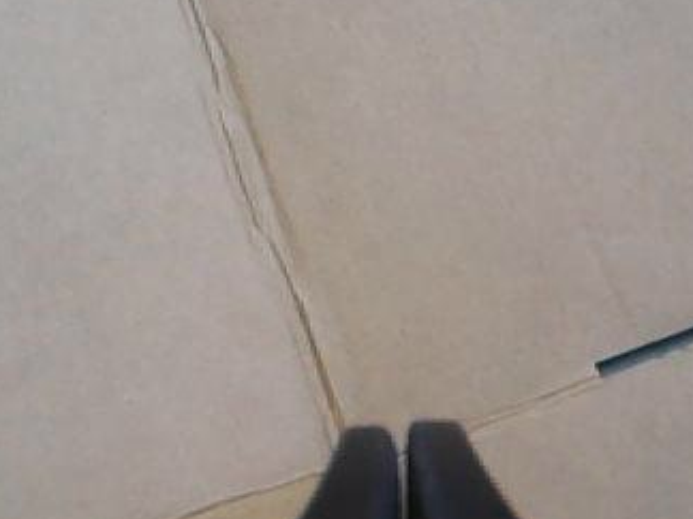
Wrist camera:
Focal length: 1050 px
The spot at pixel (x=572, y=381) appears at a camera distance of 23.2 centimetres.
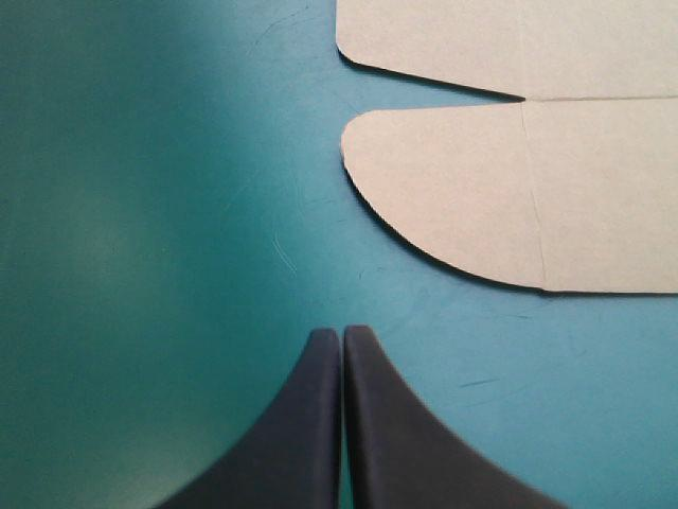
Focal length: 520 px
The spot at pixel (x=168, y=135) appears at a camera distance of 28.1 centimetres.
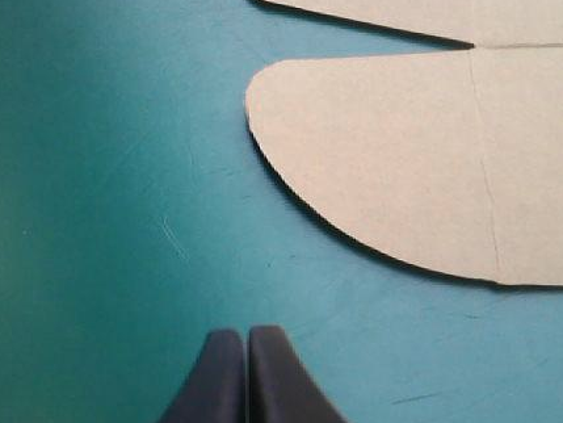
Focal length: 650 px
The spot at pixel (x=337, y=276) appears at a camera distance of 24.0 centimetres.
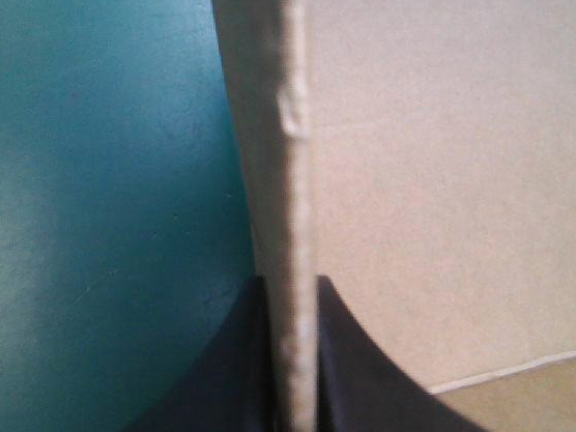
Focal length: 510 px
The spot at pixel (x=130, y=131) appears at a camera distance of 26.0 centimetres.
